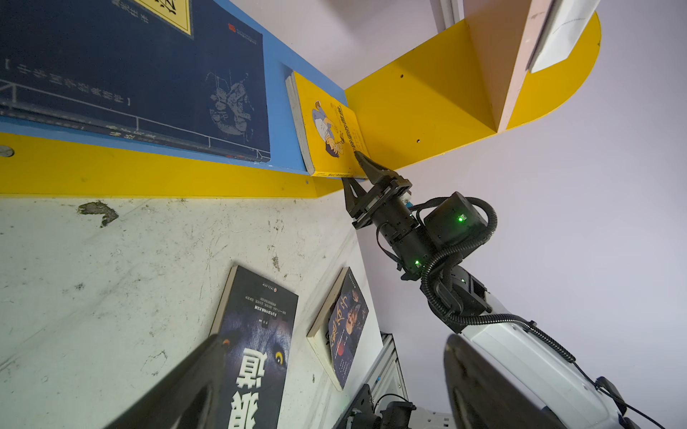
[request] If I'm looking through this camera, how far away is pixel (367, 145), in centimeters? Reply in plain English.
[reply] Seen from the camera, pixel (367, 145) lies at a depth of 53 cm.
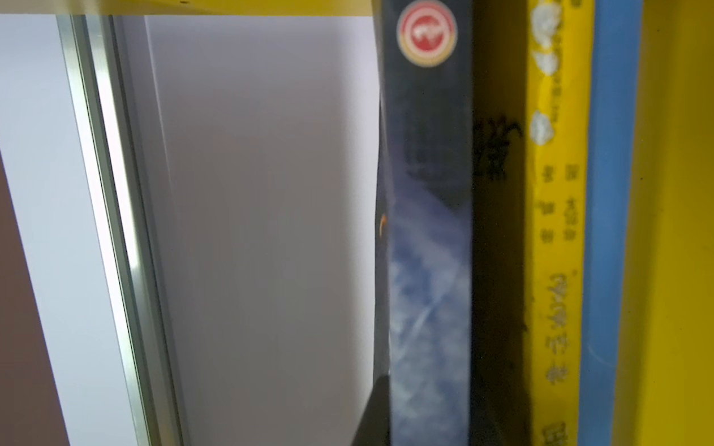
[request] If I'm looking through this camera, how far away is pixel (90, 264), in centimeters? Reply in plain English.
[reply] Seen from the camera, pixel (90, 264) lies at a depth of 38 cm.
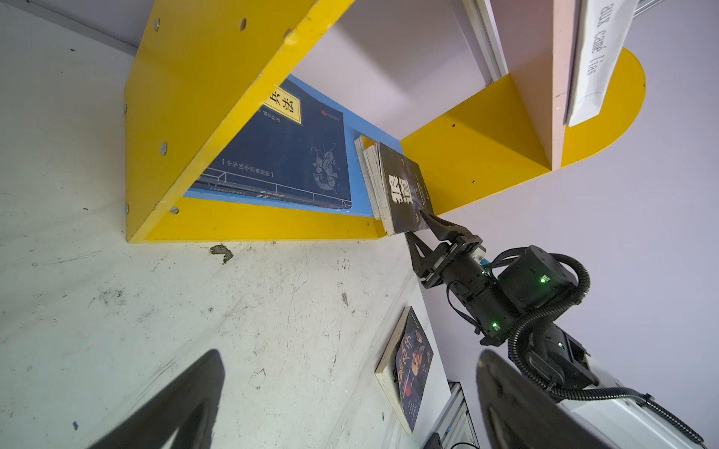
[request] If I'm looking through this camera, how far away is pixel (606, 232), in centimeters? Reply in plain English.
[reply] Seen from the camera, pixel (606, 232) lies at a depth of 58 cm.
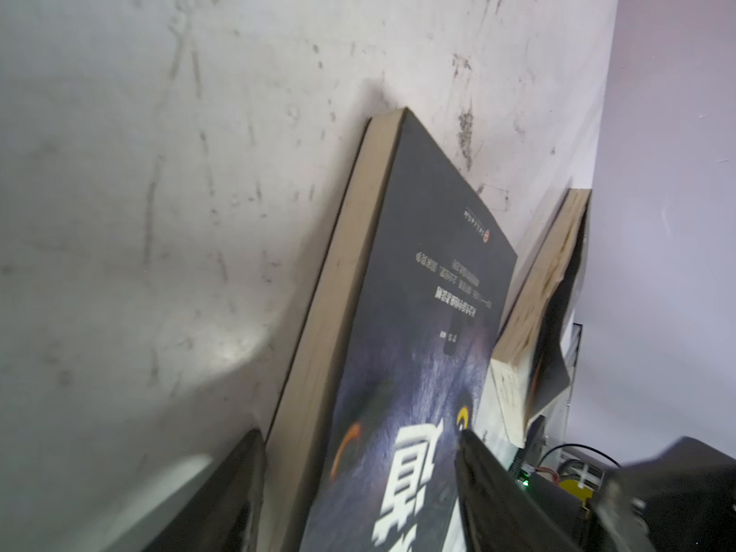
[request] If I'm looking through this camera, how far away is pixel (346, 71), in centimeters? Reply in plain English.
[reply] Seen from the camera, pixel (346, 71) lies at a depth of 10 cm.
